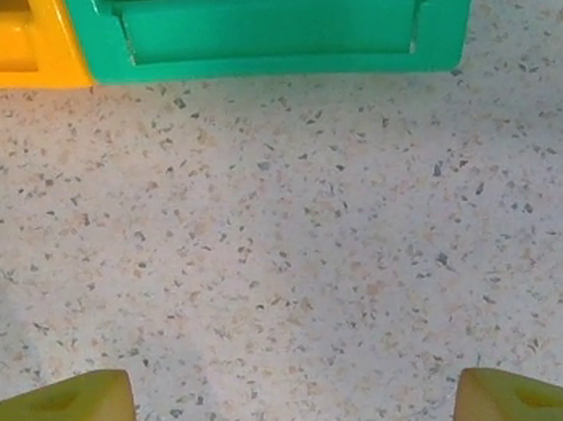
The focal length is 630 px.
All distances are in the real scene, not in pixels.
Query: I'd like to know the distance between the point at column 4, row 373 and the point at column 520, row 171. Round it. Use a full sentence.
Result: From the point at column 4, row 373 to the point at column 520, row 171 it is 8 inches.
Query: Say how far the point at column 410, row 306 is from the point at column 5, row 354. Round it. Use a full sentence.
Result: Between the point at column 410, row 306 and the point at column 5, row 354, the distance is 6 inches.
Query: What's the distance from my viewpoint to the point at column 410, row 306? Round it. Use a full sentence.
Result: From the viewpoint of this photo, the point at column 410, row 306 is 9 inches away.
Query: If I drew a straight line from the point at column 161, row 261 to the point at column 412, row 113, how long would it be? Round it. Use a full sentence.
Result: The distance from the point at column 161, row 261 to the point at column 412, row 113 is 4 inches.
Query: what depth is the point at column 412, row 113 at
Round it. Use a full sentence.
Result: The range from the camera to the point at column 412, row 113 is 9 inches.
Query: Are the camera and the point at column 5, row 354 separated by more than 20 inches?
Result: no
